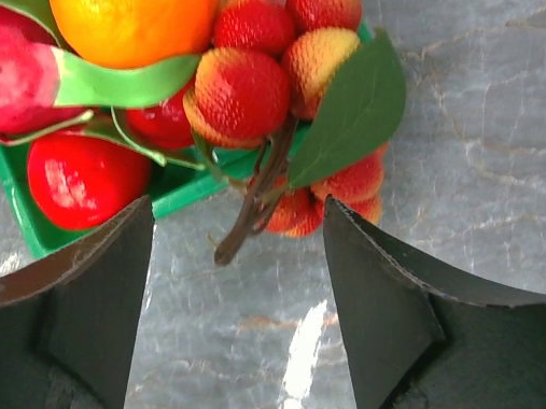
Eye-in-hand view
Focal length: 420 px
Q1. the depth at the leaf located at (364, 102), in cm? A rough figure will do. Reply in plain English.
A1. The leaf located at (364, 102) lies at roughly 17 cm from the camera.

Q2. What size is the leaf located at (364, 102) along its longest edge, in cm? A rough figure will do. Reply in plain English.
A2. The estimated length of the leaf located at (364, 102) is 6 cm.

